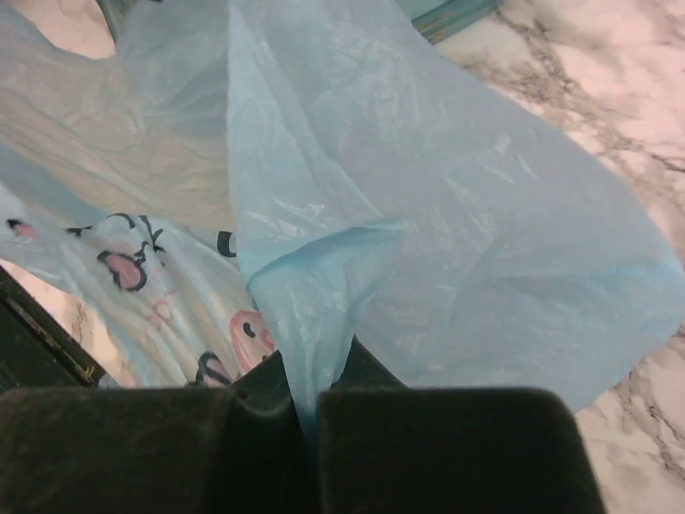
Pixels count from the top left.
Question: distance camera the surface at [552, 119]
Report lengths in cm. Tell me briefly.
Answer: Seen from the camera, the surface at [552, 119] lies at a depth of 35.6 centimetres.

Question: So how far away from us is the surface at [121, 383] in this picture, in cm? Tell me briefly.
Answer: Seen from the camera, the surface at [121, 383] lies at a depth of 41.4 centimetres.

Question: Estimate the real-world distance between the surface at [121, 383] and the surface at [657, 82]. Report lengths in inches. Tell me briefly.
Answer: The real-world distance between the surface at [121, 383] and the surface at [657, 82] is approximately 21.9 inches.

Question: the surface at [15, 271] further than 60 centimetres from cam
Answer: no

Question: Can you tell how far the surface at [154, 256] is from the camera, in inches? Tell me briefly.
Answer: The surface at [154, 256] is at a depth of 8.4 inches.

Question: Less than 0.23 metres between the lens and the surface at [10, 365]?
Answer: no

